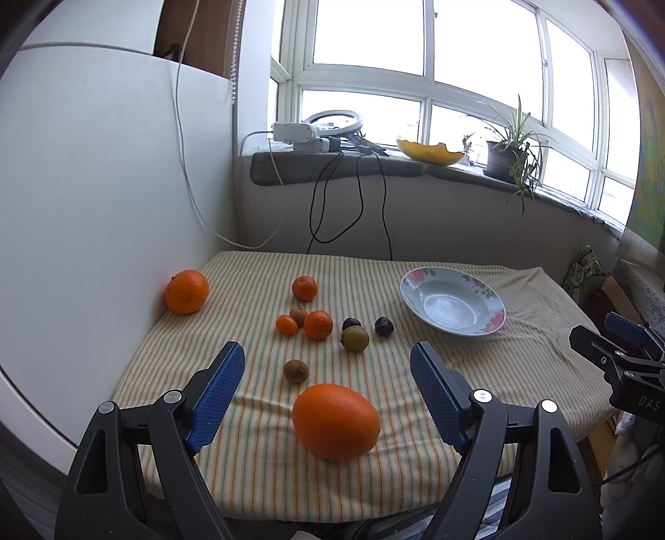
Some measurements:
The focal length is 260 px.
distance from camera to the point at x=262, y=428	8 in.
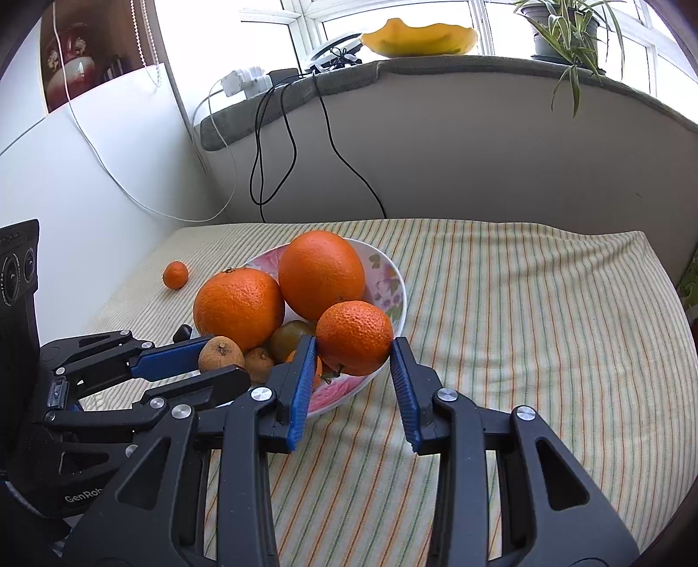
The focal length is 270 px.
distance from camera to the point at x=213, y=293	7 in.
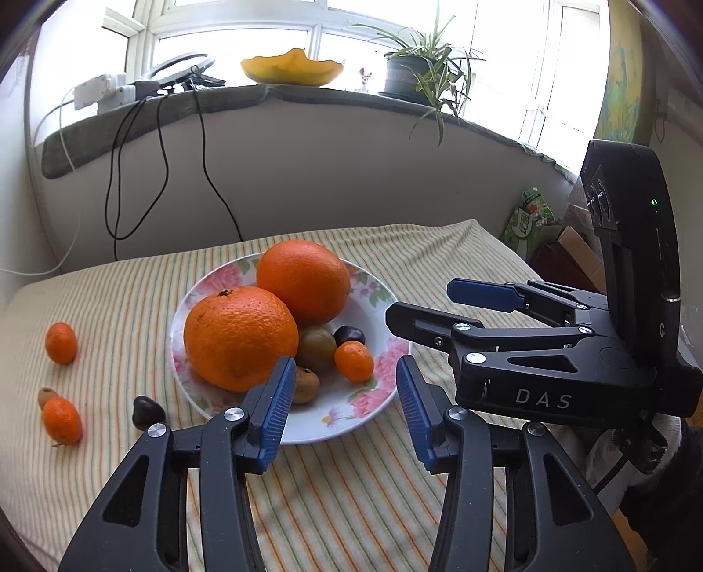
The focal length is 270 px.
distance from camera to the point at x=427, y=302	11 in.
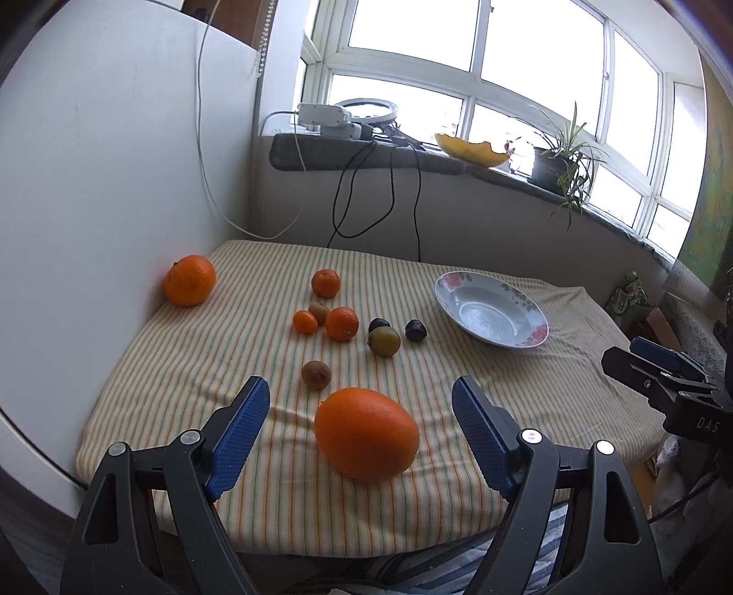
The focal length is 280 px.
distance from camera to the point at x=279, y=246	19 in.
